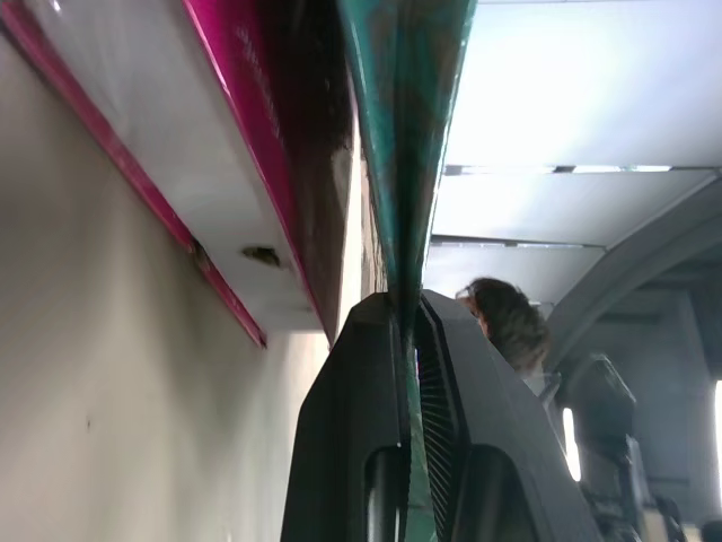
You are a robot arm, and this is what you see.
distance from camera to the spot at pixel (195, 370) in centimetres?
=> 12.2
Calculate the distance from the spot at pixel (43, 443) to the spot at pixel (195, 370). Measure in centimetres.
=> 4.7
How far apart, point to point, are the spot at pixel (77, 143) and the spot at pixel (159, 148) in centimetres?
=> 1.3
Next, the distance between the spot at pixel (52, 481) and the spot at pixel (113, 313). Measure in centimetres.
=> 3.1
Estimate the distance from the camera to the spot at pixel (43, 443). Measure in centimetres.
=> 7.5
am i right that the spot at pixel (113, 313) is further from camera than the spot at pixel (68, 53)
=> yes
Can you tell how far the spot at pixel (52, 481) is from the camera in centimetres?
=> 7.7
